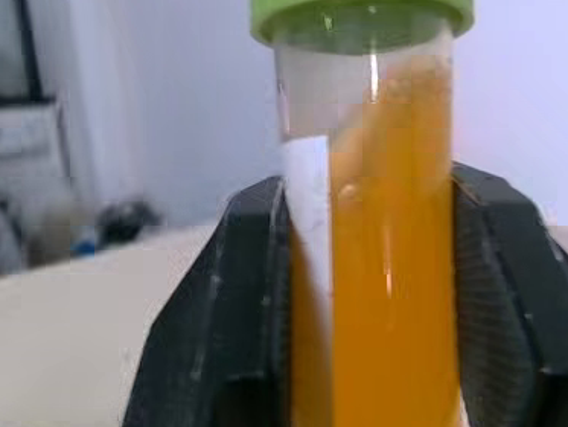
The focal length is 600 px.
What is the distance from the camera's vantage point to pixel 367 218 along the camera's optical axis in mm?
77

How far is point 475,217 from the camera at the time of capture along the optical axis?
2.96 inches

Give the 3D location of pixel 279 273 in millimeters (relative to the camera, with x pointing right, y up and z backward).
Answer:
(0, -7, -70)

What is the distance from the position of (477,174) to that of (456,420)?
34 mm

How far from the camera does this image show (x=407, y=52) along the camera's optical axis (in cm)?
7.2

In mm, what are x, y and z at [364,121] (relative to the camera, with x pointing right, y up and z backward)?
(10, 11, -74)

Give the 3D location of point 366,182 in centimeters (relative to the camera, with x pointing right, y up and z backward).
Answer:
(1.0, 0.4, -7.6)

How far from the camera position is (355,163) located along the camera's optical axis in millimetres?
75

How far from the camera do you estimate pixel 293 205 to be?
81 mm

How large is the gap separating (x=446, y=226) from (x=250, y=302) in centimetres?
3.2

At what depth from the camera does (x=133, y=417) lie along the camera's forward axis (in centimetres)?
5.9

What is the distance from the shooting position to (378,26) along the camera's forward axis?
7.1 cm

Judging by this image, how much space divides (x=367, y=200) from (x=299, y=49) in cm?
2.1

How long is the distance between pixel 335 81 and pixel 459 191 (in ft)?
0.077

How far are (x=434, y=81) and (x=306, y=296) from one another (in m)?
0.033

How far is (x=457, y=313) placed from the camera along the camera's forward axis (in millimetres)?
83

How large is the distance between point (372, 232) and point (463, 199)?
0.045 feet

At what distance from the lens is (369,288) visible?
3.08 inches
